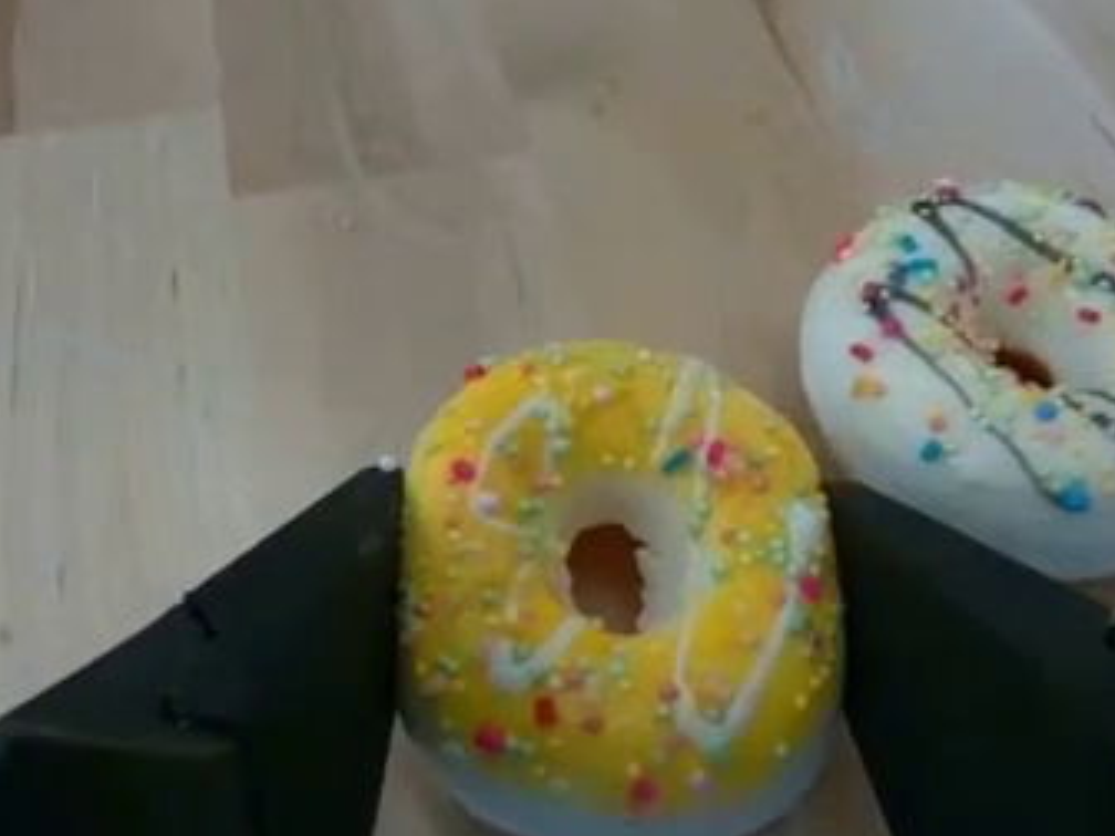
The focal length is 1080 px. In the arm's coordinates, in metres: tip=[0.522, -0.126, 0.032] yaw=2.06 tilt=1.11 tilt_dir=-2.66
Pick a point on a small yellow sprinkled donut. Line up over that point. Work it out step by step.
Small yellow sprinkled donut: at (618, 598)
Going straight down, the gripper lands at: (627, 521)
Error right in the image ≈ -0.002 m
Error up in the image ≈ -0.009 m
Image right, in the arm's axes = (cos(yaw), sin(yaw)) = (cos(2.06), sin(2.06)) = (-0.470, 0.883)
Image up, in the arm's axes = (-sin(yaw), cos(yaw)) = (-0.883, -0.470)
Move = error right × image right + error up × image up = -0.002 × (-0.470, 0.883) + (-0.009) × (-0.883, -0.470) = (0.009, 0.002) m
Target = tip + move = (0.522, -0.126) + (0.009, 0.002) = (0.531, -0.124) m
Distance to move = √(0.009² + 0.002²) = 0.009 m
Lined up to begin with (within 0.02 m)? 0.009 < 0.02, so yes
